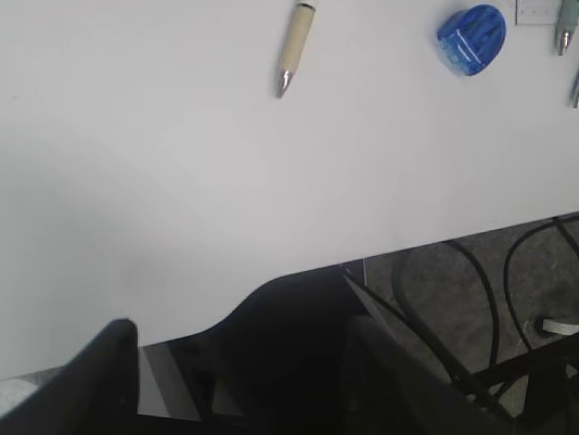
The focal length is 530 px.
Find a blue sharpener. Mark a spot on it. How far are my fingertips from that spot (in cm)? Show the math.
Where the fingertips would meet: at (242, 357), depth ≈ 12.0 cm
Blue sharpener: at (471, 39), depth ≈ 34.0 cm
Ahead = object depth − fingertip depth = 34.0 − 12.0 = 22.0 cm
Right of the fingertips ≈ 14.9 cm
Down from the fingertips ≈ -14.4 cm
Distance = √(ahead² + right² + down²) = √(22.0² + 14.9² + (-14.4)²) = 30.2 cm
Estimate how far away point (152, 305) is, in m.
0.321
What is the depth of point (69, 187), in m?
0.298
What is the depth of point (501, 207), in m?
0.385
